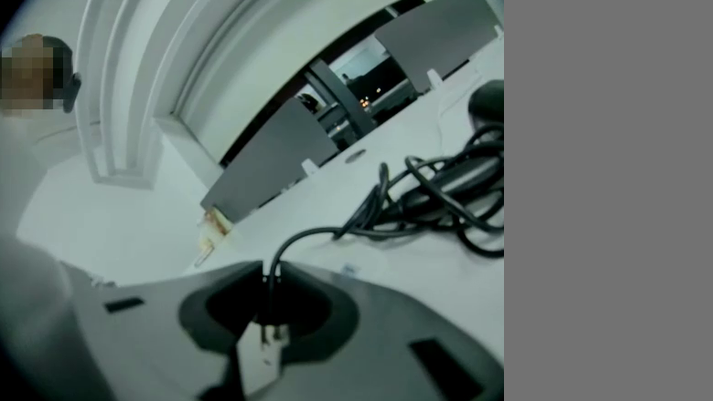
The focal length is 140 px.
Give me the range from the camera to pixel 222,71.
26.2 inches.
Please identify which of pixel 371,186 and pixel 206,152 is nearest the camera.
Pixel 371,186.
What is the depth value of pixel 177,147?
35.6 inches.
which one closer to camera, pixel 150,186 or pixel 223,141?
Pixel 223,141.
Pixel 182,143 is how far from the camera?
37.2 inches.
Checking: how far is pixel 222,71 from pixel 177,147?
23.3 inches.
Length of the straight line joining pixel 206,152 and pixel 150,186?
35.6 inches.
